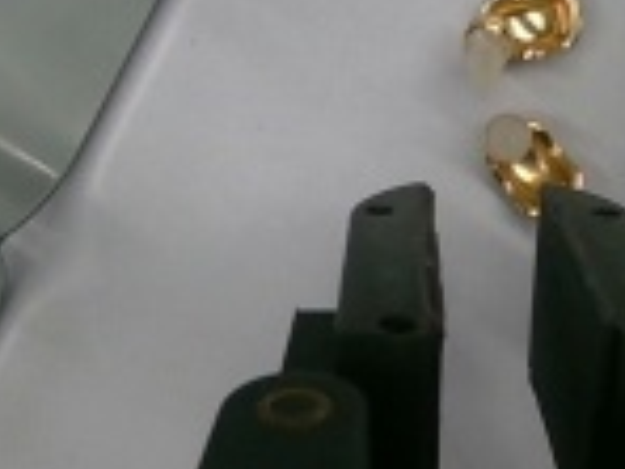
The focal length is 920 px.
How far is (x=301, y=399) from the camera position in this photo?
0.070 m

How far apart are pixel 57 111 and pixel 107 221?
1.7cm

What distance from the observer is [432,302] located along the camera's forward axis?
0.079 metres

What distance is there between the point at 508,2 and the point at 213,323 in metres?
0.061

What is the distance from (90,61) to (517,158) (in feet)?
0.204

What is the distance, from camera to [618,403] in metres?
0.070

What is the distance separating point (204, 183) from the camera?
0.440ft

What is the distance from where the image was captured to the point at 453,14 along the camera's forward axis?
0.408ft

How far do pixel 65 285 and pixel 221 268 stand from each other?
0.024 m

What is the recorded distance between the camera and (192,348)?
137mm

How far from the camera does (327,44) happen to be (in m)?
0.128

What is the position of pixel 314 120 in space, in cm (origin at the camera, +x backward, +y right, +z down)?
(-13.0, 0.1, -1.6)

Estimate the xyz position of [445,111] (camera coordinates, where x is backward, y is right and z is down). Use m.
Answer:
(-0.126, 0.019, -0.017)

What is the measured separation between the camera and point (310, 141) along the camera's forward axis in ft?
0.427

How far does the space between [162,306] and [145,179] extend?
19 mm

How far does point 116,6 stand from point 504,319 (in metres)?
0.070

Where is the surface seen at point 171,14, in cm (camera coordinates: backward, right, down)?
(-13.3, -2.0, -3.1)

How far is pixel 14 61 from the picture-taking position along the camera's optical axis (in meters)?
0.137
